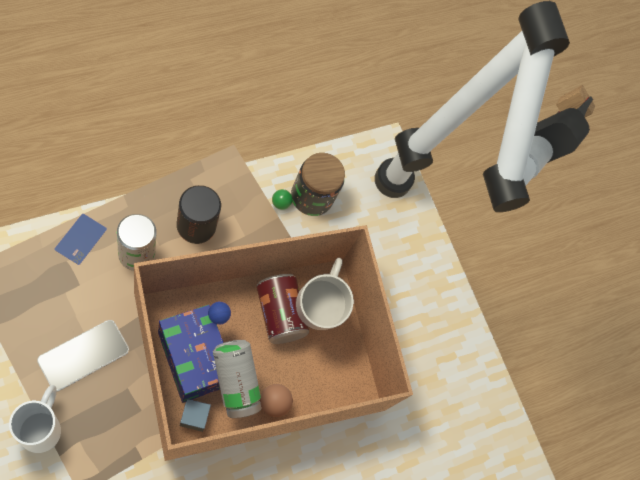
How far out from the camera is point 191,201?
58.05 inches

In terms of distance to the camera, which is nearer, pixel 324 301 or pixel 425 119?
pixel 324 301

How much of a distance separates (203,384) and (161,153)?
1.387m

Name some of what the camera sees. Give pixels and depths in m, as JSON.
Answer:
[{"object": "mug", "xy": [325, 300], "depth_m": 1.488}, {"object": "can", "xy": [198, 214], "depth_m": 1.469}]

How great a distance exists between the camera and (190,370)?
4.565 feet

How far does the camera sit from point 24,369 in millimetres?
1428

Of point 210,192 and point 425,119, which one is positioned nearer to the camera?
point 210,192

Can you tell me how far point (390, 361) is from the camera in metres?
1.437

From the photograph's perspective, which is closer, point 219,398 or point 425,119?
point 219,398

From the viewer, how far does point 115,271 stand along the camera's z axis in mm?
1517

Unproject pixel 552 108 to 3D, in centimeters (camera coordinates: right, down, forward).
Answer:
(82.9, -46.9, 300.3)

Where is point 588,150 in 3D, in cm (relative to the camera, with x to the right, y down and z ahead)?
(94.7, -31.6, 297.2)

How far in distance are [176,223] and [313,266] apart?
26.8cm

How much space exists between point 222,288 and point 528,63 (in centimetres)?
67.0

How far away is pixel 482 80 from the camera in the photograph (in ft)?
4.385

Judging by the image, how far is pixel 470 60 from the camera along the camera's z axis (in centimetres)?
300.3

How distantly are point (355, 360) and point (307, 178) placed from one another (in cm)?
34.5

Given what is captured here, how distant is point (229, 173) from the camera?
162.8 cm
